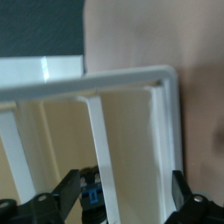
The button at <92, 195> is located 64 mm from the end effector's fingertips.
